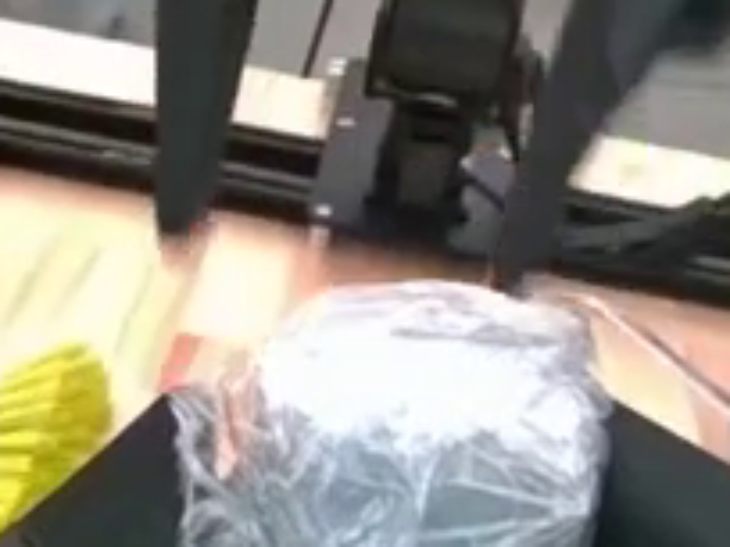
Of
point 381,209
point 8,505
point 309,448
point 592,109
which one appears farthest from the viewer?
point 381,209

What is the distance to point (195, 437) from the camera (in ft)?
0.30

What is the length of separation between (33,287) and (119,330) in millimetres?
58

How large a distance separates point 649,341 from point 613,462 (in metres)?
0.59

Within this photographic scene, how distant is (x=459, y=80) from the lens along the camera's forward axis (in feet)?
2.03

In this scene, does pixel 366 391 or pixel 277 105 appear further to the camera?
pixel 277 105

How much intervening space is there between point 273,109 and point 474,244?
0.20 metres

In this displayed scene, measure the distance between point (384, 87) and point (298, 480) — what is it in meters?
0.57

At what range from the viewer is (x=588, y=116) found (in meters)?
0.17

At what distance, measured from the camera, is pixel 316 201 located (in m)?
0.69

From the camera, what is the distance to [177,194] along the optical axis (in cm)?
17.2

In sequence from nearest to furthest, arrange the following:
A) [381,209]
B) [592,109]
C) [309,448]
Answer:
[309,448]
[592,109]
[381,209]

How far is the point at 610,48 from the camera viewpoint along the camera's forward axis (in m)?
0.17

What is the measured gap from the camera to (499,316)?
0.317 feet

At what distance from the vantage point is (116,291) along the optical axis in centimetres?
62.7

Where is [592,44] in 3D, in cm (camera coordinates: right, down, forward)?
(3.3, -3.4, 17.4)

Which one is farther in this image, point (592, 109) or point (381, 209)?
point (381, 209)

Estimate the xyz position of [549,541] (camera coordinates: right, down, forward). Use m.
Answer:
(0.013, 0.019, 0.086)

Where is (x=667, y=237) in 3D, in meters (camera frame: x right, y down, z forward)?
(0.173, -0.021, 0.681)

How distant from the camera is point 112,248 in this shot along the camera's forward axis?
2.148ft

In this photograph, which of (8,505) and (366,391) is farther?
(8,505)
